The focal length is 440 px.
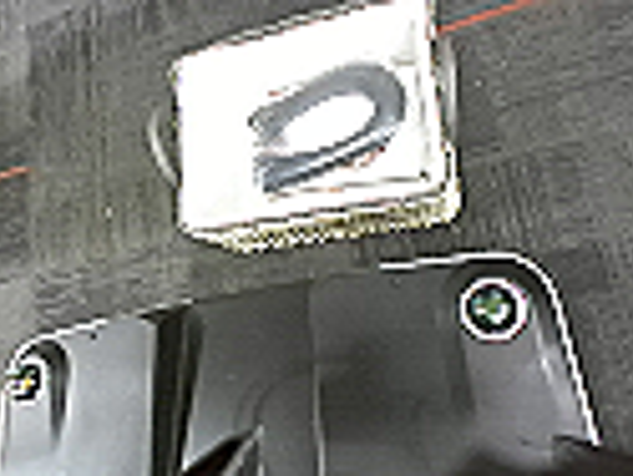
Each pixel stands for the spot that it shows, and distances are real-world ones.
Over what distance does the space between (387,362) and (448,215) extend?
30.7 centimetres

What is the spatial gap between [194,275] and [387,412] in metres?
0.515

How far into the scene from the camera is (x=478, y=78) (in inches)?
27.70

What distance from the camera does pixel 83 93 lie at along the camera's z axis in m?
1.001

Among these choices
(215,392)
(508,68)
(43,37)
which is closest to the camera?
(215,392)

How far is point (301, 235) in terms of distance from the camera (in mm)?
691

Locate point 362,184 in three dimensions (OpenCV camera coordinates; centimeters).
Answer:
(7.2, -8.3, 69.0)

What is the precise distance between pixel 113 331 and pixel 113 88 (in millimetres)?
652

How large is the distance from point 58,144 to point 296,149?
1.991 ft

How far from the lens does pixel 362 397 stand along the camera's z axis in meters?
0.418

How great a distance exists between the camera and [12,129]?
1060 millimetres

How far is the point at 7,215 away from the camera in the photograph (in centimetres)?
101.5

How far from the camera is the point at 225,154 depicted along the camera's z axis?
73.5cm

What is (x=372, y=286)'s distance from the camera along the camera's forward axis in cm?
43.2

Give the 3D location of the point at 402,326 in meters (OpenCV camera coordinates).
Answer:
(0.081, 0.083, 0.411)

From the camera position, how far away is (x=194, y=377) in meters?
0.520

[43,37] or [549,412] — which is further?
[43,37]

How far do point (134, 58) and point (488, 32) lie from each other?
2.365ft

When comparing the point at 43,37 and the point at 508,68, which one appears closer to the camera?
the point at 508,68

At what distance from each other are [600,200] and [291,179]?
17.82 inches

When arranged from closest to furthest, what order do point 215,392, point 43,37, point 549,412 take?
point 549,412
point 215,392
point 43,37

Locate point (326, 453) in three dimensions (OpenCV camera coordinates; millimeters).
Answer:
(10, 209, 425)
